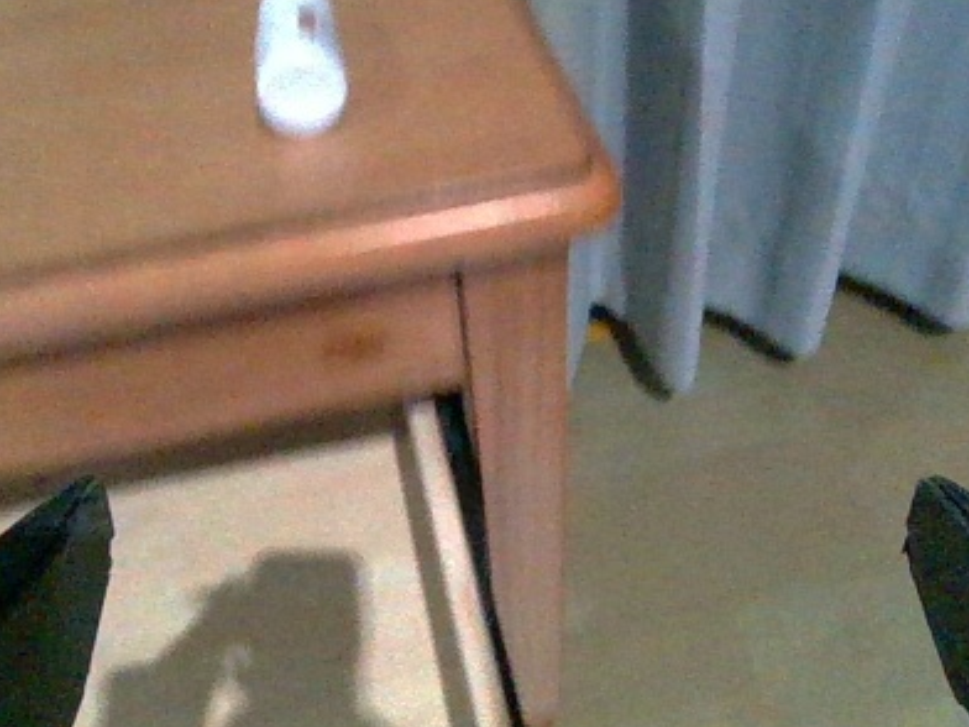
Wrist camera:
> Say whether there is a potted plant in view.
No, there is no potted plant in view.
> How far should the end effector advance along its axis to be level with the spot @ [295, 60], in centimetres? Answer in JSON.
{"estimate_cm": 24.6}
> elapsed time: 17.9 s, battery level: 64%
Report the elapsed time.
17.9 s
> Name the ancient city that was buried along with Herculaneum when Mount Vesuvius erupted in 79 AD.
Pompeii
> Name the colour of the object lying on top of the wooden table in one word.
White
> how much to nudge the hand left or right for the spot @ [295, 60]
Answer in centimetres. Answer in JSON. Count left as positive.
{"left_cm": 5.1}
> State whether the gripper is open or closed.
Open
